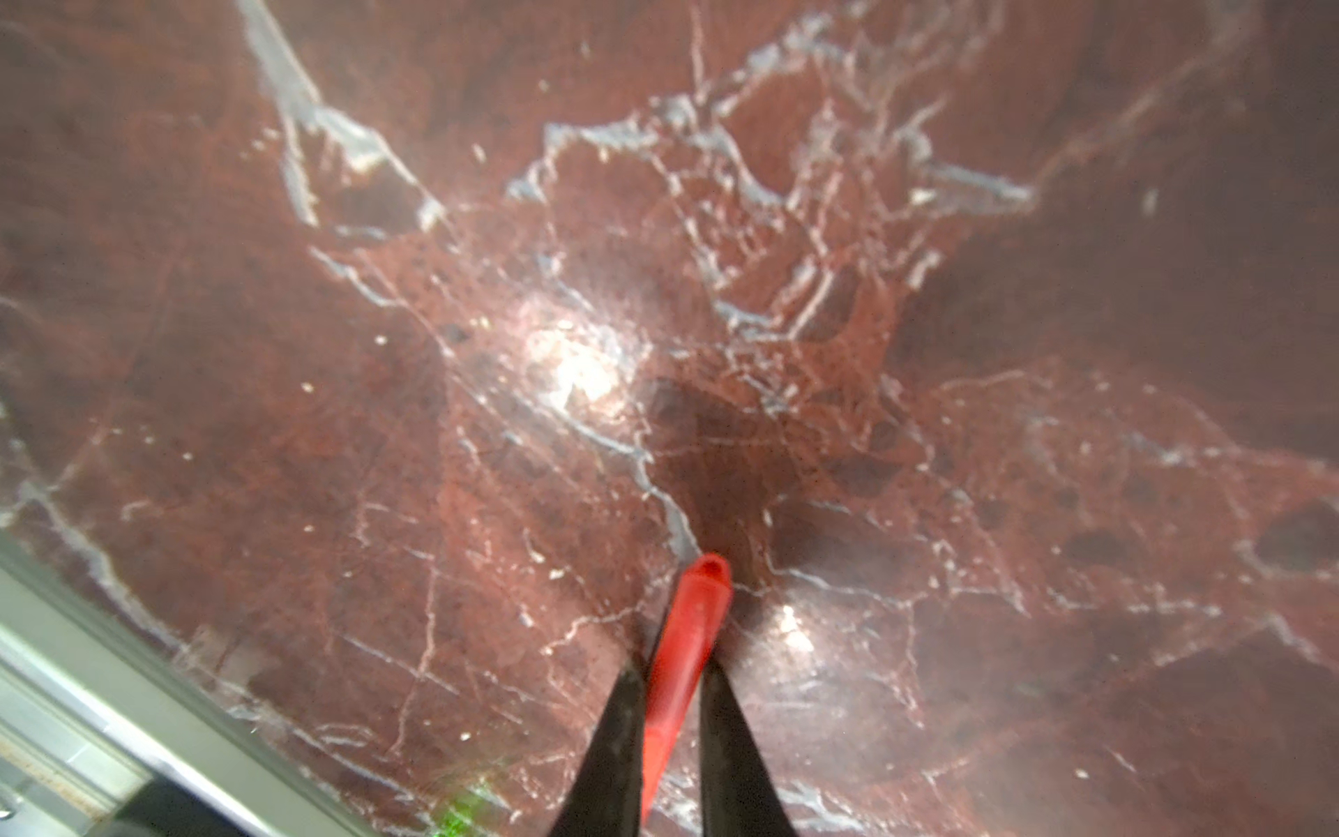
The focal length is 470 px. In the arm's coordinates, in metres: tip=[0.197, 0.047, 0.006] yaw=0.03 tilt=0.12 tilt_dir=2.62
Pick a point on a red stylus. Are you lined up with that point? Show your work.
Red stylus: pixel (704, 591)
Where the gripper would land: (668, 681)
Offset right in the image ≈ 0.007 m
Offset up in the image ≈ 0.025 m
Image right, in the arm's axes = (cos(yaw), sin(yaw)) = (cos(0.03), sin(0.03)) = (1.000, 0.030)
Image up, in the arm's axes = (-sin(yaw), cos(yaw)) = (-0.030, 1.000)
Move = offset right * image right + offset up * image up = 0.007 * (1.000, 0.030) + 0.025 * (-0.030, 1.000) = (0.006, 0.025) m
New position = tip + move = (0.197, 0.047) + (0.006, 0.025) = (0.203, 0.072) m
Distance to move = sqrt(0.006^2 + 0.025^2) = 0.026 m
Lined up (within 0.02 m)? 0.026 >= 0.02, so no
